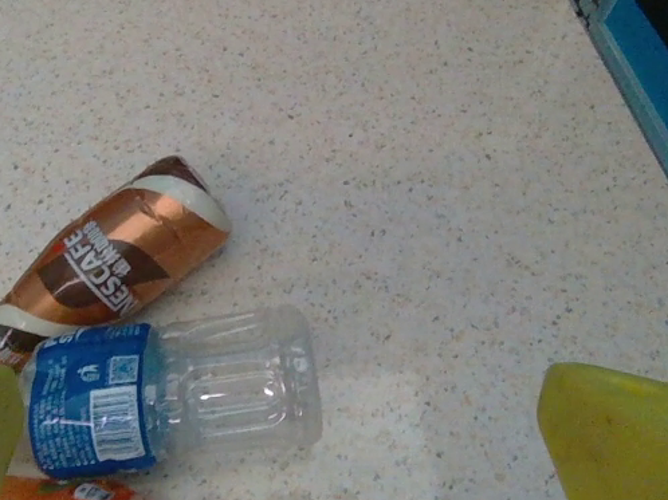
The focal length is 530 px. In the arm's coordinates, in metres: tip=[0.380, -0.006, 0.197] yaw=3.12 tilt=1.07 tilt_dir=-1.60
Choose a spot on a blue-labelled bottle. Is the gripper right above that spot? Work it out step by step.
Blue-labelled bottle: at (175, 392)
Spot straight below the gripper: (277, 495)
Offset right in the image ≈ -0.042 m
Offset up in the image ≈ 0.032 m
Image right, in the arm's axes = (cos(yaw), sin(yaw)) = (cos(3.12), sin(3.12)) = (-1.000, 0.022)
Image up, in the arm's axes = (-sin(yaw), cos(yaw)) = (-0.022, -1.000)
Move = offset right × image right + offset up × image up = -0.042 × (-1.000, 0.022) + 0.032 × (-0.022, -1.000) = (0.041, -0.033) m
New position = tip + move = (0.380, -0.006) + (0.041, -0.033) = (0.421, -0.039) m
Distance to move = √(0.041² + (-0.033)²) = 0.053 m
Lined up (within 0.02 m)? 0.053 ≥ 0.02, so no
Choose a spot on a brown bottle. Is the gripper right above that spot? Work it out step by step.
Brown bottle: at (107, 258)
Spot straight below the gripper: (277, 495)
Offset right in the image ≈ -0.080 m
Offset up in the image ≈ 0.095 m
Image right, in the arm's axes = (cos(yaw), sin(yaw)) = (cos(3.12), sin(3.12)) = (-1.000, 0.022)
Image up, in the arm's axes = (-sin(yaw), cos(yaw)) = (-0.022, -1.000)
Move = offset right × image right + offset up × image up = -0.080 × (-1.000, 0.022) + 0.095 × (-0.022, -1.000) = (0.078, -0.097) m
New position = tip + move = (0.380, -0.006) + (0.078, -0.097) = (0.458, -0.103) m
Distance to move = √(0.078² + (-0.097)²) = 0.124 m
Lined up (within 0.02 m)? 0.124 ≥ 0.02, so no
